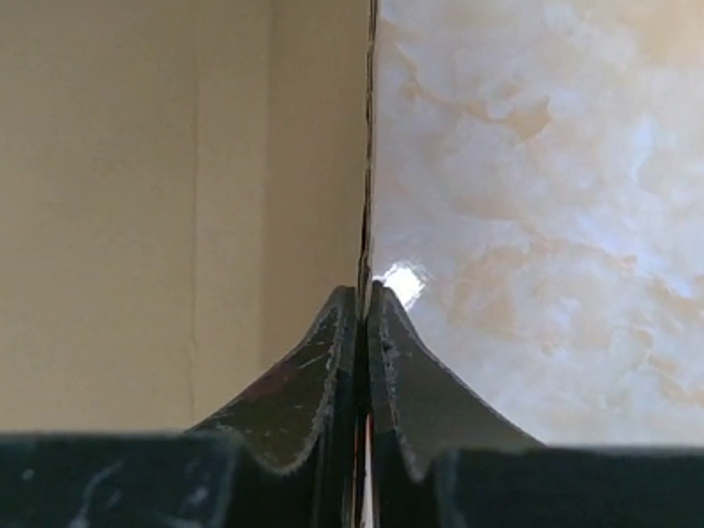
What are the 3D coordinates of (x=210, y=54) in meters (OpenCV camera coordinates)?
(-0.055, -0.081, 0.266)

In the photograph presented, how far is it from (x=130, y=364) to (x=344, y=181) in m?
0.155

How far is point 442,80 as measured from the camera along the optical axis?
0.280 meters

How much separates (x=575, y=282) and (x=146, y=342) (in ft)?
0.595

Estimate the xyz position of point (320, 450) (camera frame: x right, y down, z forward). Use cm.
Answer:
(-0.3, 1.8, 7.0)

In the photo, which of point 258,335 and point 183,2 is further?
point 258,335

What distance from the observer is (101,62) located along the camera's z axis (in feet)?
0.857

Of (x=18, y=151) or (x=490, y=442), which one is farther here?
(x=18, y=151)

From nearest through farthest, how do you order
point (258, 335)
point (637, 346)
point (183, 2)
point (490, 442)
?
point (490, 442) < point (183, 2) < point (258, 335) < point (637, 346)

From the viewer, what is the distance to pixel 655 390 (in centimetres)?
31.6

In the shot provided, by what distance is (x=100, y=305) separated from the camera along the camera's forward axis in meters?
0.273

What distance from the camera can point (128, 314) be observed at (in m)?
0.276

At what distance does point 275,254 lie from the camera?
0.915 feet

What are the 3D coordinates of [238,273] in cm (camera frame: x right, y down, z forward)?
(-4.5, 0.3, 28.0)

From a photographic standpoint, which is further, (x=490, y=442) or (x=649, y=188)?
(x=649, y=188)

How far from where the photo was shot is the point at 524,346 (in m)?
0.304

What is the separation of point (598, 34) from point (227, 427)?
0.265 meters

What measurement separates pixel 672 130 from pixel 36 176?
26.4 cm

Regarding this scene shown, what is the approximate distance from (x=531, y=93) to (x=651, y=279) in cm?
10.1

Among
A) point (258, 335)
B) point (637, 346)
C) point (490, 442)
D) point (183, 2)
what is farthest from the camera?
point (637, 346)

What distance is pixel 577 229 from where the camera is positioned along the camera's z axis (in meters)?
0.298

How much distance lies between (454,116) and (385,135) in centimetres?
3.0

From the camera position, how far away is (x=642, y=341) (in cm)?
31.1
